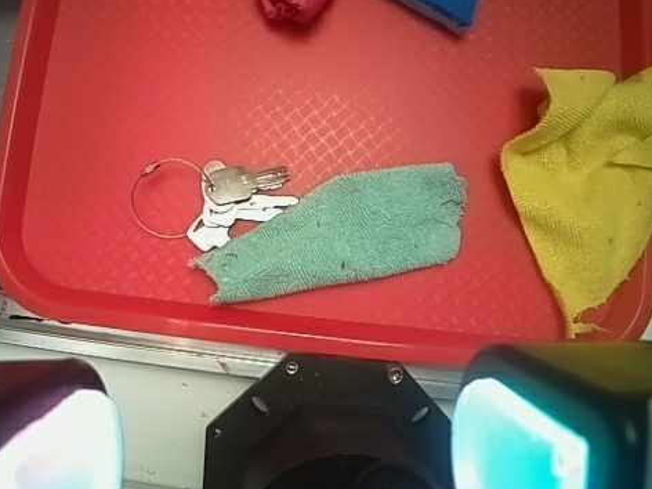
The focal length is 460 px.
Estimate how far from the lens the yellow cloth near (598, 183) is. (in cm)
29.1 cm.

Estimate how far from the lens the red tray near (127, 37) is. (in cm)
32.0 cm.

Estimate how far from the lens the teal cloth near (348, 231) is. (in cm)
30.0 cm.

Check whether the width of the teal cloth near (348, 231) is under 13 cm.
Yes.

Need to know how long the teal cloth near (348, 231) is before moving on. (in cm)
17.5 cm.

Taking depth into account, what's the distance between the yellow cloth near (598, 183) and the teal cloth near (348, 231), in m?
0.170 m.

